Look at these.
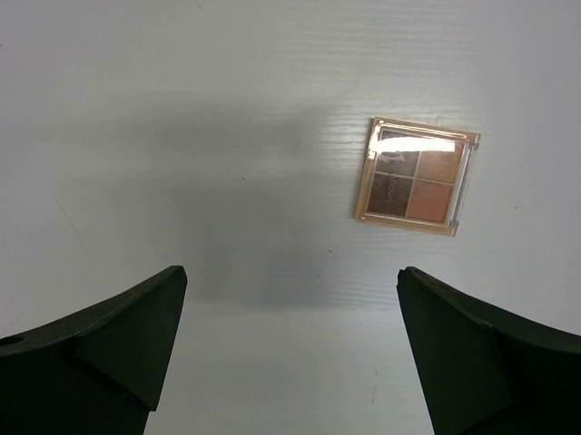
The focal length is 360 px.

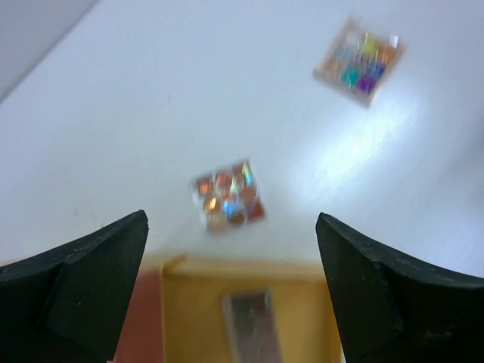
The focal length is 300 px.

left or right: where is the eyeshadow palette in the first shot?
right
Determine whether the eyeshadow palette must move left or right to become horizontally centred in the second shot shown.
left
